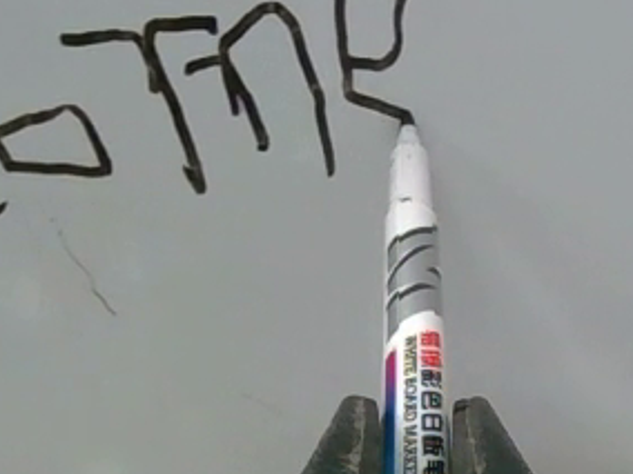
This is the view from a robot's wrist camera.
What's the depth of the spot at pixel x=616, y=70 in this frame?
Roughly 20.0 cm.
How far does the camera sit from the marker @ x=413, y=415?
Roughly 13.5 cm.
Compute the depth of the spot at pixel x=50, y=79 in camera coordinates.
Roughly 19.5 cm.
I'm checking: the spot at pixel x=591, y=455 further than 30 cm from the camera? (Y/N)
N.
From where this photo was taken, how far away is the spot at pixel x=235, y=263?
Roughly 21.0 cm.
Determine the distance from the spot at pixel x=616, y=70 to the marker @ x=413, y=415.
Roughly 10.1 cm.
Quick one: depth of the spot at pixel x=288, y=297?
Roughly 21.3 cm.
